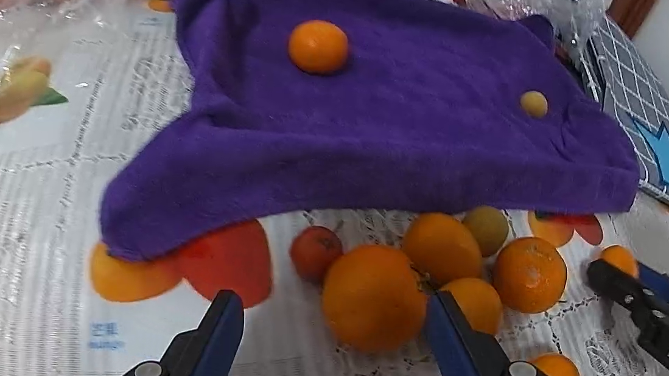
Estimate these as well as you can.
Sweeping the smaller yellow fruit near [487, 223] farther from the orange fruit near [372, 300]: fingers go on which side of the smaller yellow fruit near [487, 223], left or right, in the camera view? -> left
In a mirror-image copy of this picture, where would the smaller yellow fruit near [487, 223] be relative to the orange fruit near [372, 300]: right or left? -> left
